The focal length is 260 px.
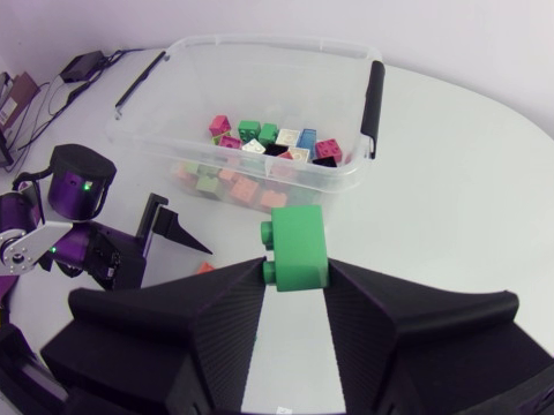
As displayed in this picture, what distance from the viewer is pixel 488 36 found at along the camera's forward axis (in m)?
0.300

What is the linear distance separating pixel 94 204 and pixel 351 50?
12.34 inches

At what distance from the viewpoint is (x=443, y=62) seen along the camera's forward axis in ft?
1.352

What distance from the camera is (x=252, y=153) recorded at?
193mm

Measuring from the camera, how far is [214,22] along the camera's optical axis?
53.1 cm

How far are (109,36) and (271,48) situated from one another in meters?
0.806

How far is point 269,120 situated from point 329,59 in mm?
147

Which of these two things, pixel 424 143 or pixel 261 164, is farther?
pixel 424 143

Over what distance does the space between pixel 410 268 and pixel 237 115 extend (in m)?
0.345

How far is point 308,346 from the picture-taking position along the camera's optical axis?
286 millimetres

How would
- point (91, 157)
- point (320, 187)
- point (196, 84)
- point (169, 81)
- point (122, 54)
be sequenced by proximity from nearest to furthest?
point (320, 187)
point (91, 157)
point (169, 81)
point (196, 84)
point (122, 54)

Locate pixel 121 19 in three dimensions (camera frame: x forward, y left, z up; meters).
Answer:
(0.561, 0.512, 0.583)

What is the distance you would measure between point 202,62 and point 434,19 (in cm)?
43.6

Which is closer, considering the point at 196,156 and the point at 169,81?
the point at 196,156

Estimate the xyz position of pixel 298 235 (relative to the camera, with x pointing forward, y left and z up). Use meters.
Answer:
(0.103, -0.008, -0.011)

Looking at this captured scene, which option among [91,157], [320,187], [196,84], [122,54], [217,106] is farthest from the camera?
[122,54]

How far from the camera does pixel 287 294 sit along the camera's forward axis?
1.039 feet

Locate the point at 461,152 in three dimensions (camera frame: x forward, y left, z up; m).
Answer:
(0.361, -0.312, 0.091)

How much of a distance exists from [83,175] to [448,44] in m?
0.626

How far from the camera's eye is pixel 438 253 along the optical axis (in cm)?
30.5

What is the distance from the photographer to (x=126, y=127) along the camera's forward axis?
0.270m

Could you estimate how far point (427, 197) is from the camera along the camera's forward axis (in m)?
0.340

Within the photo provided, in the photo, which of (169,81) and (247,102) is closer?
(169,81)
